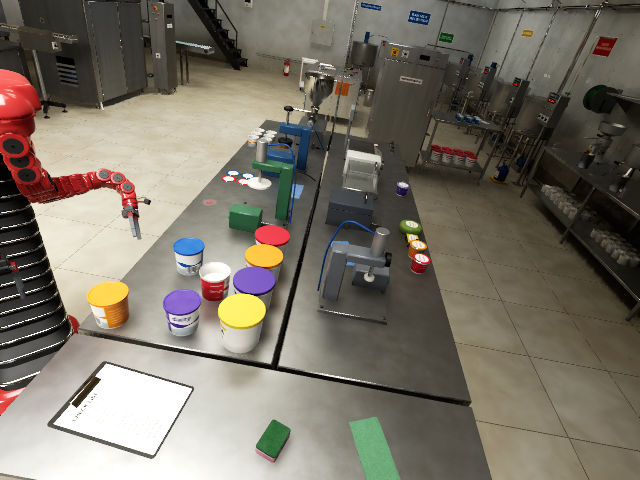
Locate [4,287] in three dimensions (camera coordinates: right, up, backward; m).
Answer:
(-1.423, -0.214, -1.634)

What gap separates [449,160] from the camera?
220.50 inches

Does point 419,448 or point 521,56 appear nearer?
point 419,448

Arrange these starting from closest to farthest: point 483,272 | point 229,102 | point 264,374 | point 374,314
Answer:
point 264,374 < point 374,314 < point 483,272 < point 229,102

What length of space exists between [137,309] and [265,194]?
1176 mm

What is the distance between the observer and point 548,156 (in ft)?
20.468

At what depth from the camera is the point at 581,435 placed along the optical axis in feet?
7.293

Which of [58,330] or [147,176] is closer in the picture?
[58,330]

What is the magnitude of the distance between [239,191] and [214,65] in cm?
994.9

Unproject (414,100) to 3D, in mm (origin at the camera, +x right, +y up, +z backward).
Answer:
(1306, 1929, -5008)

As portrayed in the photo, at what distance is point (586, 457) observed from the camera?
6.910 feet

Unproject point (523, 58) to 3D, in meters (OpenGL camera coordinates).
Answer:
(4.399, 3.924, -7.831)

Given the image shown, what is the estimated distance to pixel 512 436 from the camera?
2144 mm

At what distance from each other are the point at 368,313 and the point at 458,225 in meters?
3.221

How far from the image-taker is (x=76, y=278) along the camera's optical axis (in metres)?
2.653

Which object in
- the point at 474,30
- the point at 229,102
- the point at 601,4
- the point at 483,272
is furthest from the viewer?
the point at 474,30

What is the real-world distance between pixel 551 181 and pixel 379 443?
632.3 centimetres

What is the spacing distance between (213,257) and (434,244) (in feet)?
9.122

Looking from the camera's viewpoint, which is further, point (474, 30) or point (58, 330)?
point (474, 30)

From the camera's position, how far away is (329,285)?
5.017 ft

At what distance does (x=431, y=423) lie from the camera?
118.4 centimetres

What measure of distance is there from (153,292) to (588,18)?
7.661 m

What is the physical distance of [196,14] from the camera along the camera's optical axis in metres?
10.735
